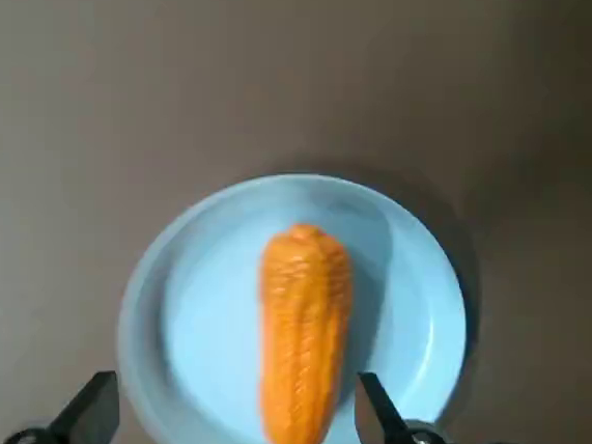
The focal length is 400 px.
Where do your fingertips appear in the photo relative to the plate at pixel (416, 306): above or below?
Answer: below
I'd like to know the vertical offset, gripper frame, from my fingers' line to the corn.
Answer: up by 0.6 cm
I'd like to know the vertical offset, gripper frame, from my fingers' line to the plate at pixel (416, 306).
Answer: up by 0.8 cm
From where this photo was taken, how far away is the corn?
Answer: 17.8 cm
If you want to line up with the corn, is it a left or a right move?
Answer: right
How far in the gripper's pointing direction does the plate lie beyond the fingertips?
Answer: 6.4 cm
